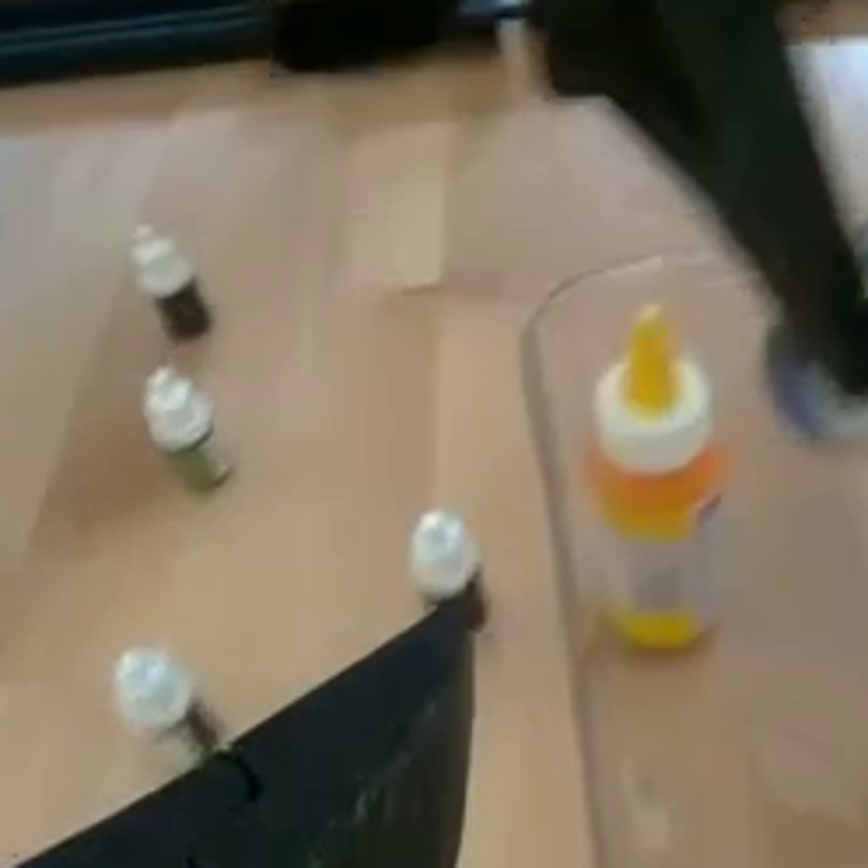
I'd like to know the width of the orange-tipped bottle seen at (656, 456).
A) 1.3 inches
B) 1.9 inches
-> A) 1.3 inches
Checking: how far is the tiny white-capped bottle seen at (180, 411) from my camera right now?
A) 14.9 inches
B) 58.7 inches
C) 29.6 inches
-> A) 14.9 inches
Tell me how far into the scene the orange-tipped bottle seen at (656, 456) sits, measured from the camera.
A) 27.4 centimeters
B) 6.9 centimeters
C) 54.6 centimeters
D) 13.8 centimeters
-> A) 27.4 centimeters
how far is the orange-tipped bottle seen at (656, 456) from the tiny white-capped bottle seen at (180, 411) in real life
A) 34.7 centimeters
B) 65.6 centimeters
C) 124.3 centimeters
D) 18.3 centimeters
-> D) 18.3 centimeters
